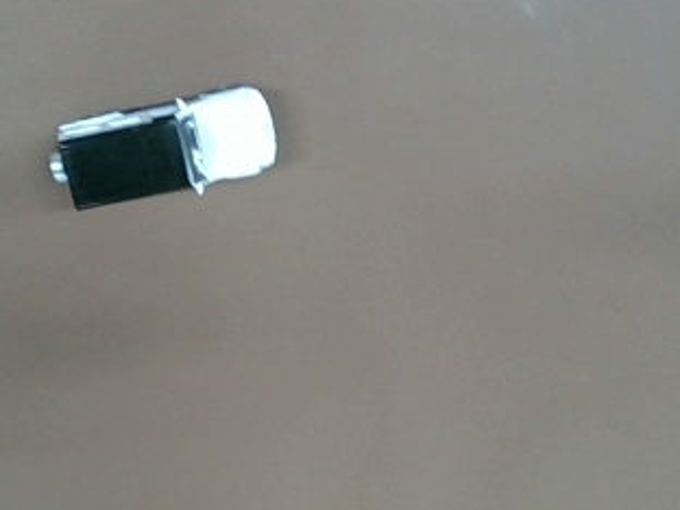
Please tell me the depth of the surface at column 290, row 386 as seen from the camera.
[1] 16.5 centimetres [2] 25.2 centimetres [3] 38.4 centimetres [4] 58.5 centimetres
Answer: [4] 58.5 centimetres
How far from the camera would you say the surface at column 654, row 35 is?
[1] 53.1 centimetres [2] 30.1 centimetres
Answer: [1] 53.1 centimetres
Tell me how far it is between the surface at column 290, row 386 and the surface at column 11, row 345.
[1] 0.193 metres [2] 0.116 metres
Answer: [1] 0.193 metres
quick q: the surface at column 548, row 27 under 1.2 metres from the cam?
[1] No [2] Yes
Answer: [2] Yes
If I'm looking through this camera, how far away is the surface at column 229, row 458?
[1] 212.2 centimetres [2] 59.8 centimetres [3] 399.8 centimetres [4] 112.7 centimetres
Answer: [2] 59.8 centimetres
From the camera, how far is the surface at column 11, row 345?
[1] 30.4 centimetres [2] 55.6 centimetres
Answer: [2] 55.6 centimetres
